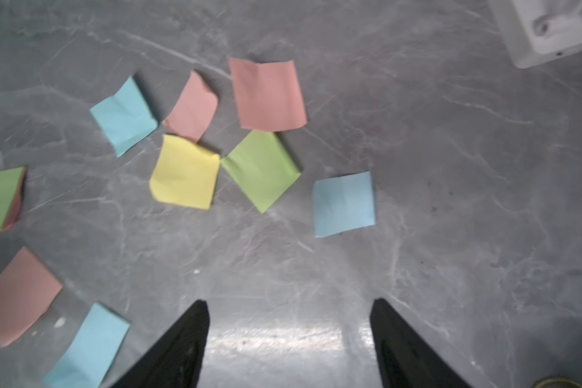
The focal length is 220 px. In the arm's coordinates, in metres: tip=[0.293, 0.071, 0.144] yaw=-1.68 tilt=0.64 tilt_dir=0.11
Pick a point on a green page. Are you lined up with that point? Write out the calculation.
Green page: at (259, 165)
Spot straight below the gripper: (304, 262)
Gap right in the picture: about -0.048 m
Gap up in the picture: about 0.095 m
Picture right, in the arm's axes = (cos(yaw), sin(yaw)) = (cos(-1.68), sin(-1.68)) = (-0.109, -0.994)
Picture up, in the arm's axes = (-sin(yaw), cos(yaw)) = (0.994, -0.109)
Move = gap right * picture right + gap up * picture up = -0.048 * (-0.109, -0.994) + 0.095 * (0.994, -0.109) = (0.100, 0.037) m
Target = tip + move = (0.293, 0.071) + (0.100, 0.037) = (0.393, 0.108) m
Distance to move = sqrt(0.100^2 + 0.037^2) = 0.107 m
Lined up (within 0.02 m)? 0.107 >= 0.02, so no
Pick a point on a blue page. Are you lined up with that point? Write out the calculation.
Blue page: at (343, 195)
Spot straight below the gripper: (304, 262)
Gap right in the picture: about 0.041 m
Gap up in the picture: about 0.064 m
Picture right, in the arm's axes = (cos(yaw), sin(yaw)) = (cos(-1.68), sin(-1.68)) = (-0.109, -0.994)
Picture up, in the arm's axes = (-sin(yaw), cos(yaw)) = (0.994, -0.109)
Move = gap right * picture right + gap up * picture up = 0.041 * (-0.109, -0.994) + 0.064 * (0.994, -0.109) = (0.059, -0.048) m
Target = tip + move = (0.293, 0.071) + (0.059, -0.048) = (0.352, 0.023) m
Distance to move = sqrt(0.059^2 + (-0.048)^2) = 0.076 m
Lined up (within 0.02 m)? 0.076 >= 0.02, so no
